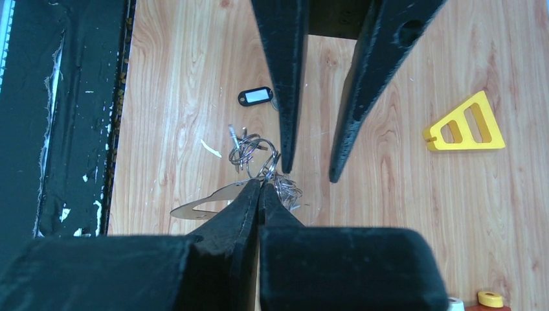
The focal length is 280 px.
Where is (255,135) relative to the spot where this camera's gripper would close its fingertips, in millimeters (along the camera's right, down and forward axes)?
(-15, -42, 216)

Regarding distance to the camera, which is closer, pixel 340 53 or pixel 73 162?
pixel 73 162

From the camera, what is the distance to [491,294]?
15.36 inches

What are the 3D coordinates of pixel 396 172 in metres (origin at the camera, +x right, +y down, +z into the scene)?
(0.183, 0.027, 0.405)

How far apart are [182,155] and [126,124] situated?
0.253 ft

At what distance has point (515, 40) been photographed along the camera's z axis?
49.0 cm

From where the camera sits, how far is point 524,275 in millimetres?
424

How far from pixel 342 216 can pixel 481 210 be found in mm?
233

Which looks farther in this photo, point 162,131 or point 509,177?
point 509,177

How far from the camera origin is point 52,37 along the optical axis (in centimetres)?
33.4

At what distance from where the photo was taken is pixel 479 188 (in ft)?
1.412

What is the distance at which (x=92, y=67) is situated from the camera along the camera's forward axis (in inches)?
13.43

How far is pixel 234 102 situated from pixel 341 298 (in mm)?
357

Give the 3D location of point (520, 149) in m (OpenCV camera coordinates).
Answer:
(0.413, -0.008, 0.457)

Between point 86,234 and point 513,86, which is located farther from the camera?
point 513,86

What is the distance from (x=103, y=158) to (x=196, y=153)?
0.108 meters

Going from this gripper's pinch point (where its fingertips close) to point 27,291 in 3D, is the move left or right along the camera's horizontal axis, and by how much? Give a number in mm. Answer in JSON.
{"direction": "left", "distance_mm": 21}

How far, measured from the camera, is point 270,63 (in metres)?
0.108

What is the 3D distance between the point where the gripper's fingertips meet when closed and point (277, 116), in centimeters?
24.1

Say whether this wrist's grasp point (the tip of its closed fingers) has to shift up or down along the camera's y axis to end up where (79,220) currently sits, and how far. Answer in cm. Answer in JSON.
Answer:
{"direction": "down", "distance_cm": 5.9}

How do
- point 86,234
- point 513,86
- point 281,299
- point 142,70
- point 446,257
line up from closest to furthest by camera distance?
point 281,299 → point 86,234 → point 142,70 → point 446,257 → point 513,86

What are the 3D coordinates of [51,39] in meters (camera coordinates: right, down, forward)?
(-0.267, -0.139, 0.333)

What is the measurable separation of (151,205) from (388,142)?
1.100 feet

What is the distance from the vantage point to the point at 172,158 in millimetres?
345

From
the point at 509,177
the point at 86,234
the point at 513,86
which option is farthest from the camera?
the point at 513,86

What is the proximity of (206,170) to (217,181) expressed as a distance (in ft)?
0.061

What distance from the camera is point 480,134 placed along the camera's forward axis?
443mm
